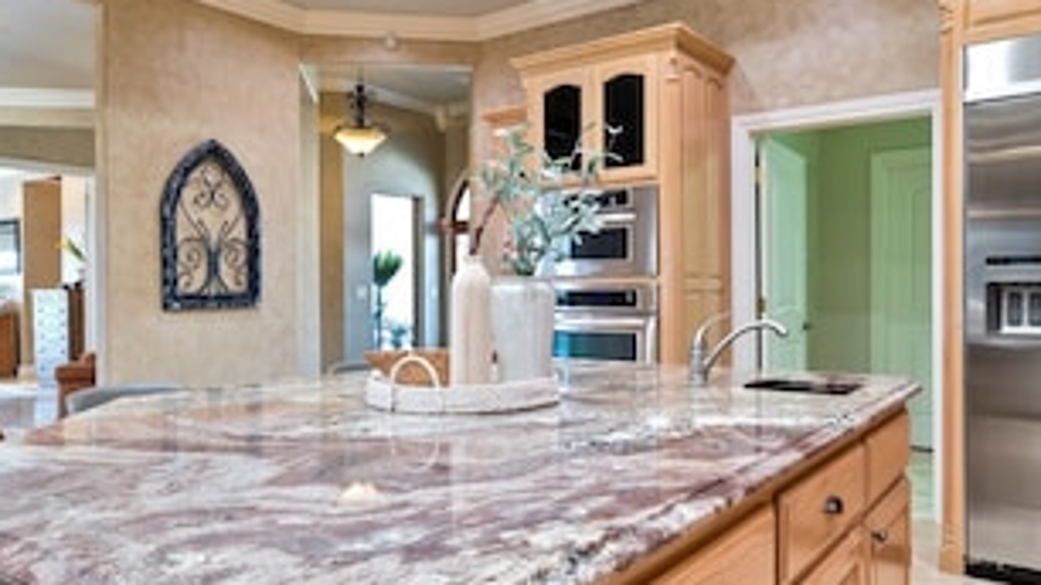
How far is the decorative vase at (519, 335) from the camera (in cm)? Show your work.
Endpoints: (522, 276), (522, 382)
Physical span ~ 23.8 cm
Apparent span = 382 - 276 = 106 px
Focal length ~ 810 px
Distance = focal length * physical span / apparent span = 810 * 23.8 / 106 = 181.9 cm
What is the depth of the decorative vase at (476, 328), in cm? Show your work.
Endpoints: (470, 254), (474, 385)
Physical span ~ 28.5 cm
Apparent span = sqrt((474 - 470)**2 + (385 - 254)**2) = 131 px
Distance = focal length * physical span / apparent span = 810 * 28.5 / 131 = 176.2 cm
